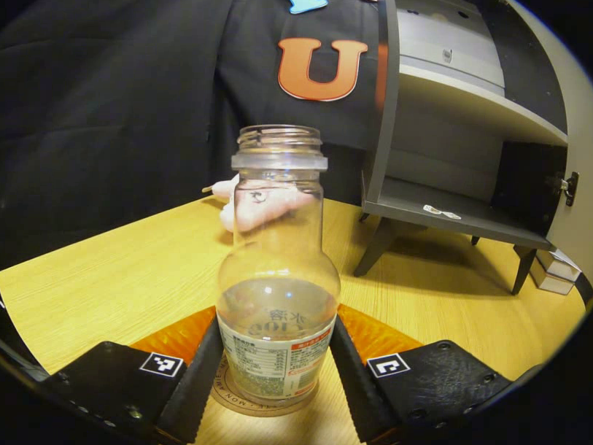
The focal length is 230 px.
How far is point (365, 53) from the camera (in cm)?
54.5
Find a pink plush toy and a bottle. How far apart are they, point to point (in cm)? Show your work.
Pink plush toy: pixel (267, 203), depth ≈ 9.2 cm
Bottle: pixel (276, 278), depth ≈ 9.1 cm
Difference in the image plane ≈ 3.5 cm
Depth difference = 9.2 - 9.1 = 0.1 cm
Straight-line distance = √(difference in the image plane² + depth difference²) = √(3.5² + 0.1²) = 3.5 cm
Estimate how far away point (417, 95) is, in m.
0.271
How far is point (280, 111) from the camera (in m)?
0.682
